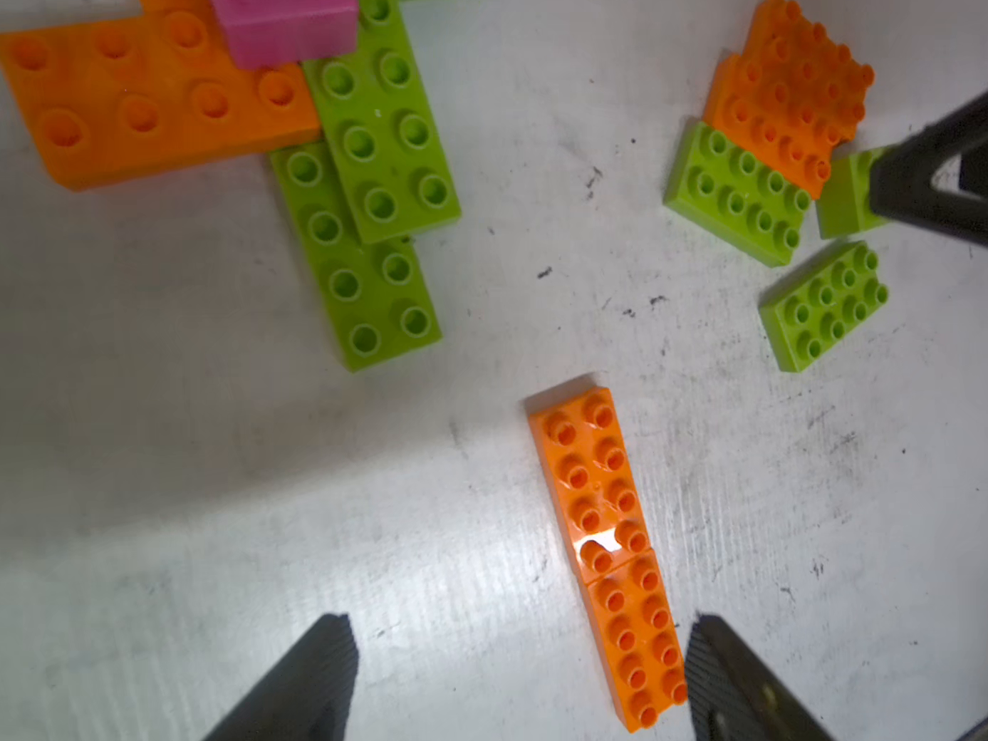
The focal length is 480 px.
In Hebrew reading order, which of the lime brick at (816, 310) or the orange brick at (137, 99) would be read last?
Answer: the orange brick
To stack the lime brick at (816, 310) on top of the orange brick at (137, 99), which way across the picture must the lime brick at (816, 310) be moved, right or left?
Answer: left
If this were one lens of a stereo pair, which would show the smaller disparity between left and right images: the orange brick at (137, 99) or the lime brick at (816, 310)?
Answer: the lime brick
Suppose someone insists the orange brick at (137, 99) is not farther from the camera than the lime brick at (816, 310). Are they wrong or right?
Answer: right
